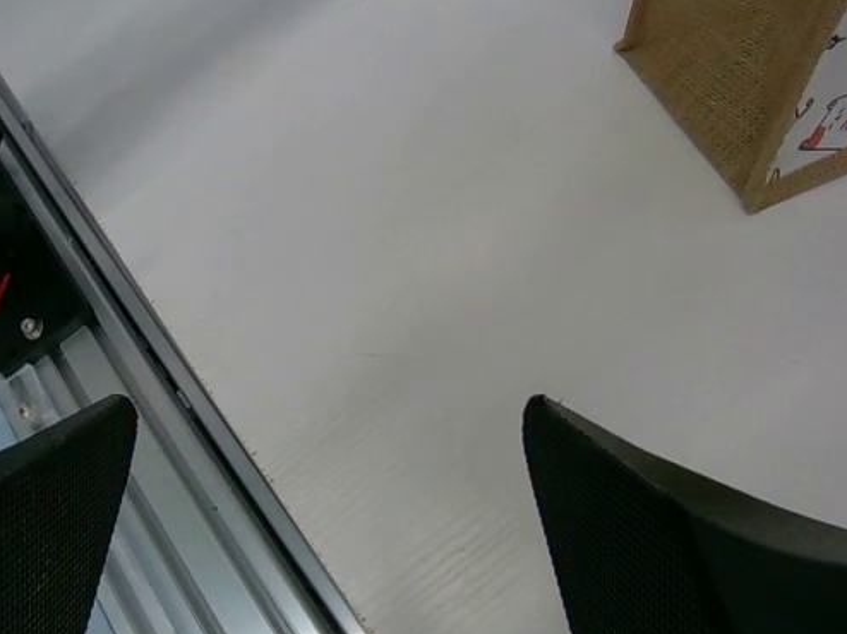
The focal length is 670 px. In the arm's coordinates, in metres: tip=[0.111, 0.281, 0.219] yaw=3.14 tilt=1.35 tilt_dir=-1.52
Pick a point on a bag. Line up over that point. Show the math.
Bag: at (751, 21)
Going straight down, the gripper lands at: (439, 542)
Offset right in the picture ≈ 0.175 m
Offset up in the picture ≈ 0.220 m
Picture right, in the arm's axes = (cos(yaw), sin(yaw)) = (cos(3.14), sin(3.14)) = (-1.000, 0.002)
Picture up, in the arm's axes = (-sin(yaw), cos(yaw)) = (-0.002, -1.000)
Move = offset right × picture right + offset up × picture up = 0.175 × (-1.000, 0.002) + 0.220 × (-0.002, -1.000) = (-0.175, -0.220) m
New position = tip + move = (0.111, 0.281) + (-0.175, -0.220) = (-0.064, 0.061) m
Length of the move = √((-0.175)² + (-0.220)²) = 0.281 m
Already lined up (within 0.02 m)? 0.281 ≥ 0.02, so no
